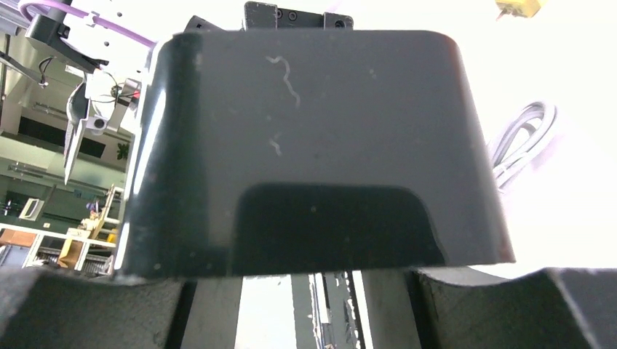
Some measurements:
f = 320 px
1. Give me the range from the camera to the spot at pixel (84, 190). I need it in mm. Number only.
3802
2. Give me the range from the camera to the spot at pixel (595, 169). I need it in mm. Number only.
246
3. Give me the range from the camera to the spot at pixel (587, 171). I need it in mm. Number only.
250
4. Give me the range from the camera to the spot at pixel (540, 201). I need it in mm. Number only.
268
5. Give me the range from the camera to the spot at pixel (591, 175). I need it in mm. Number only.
247
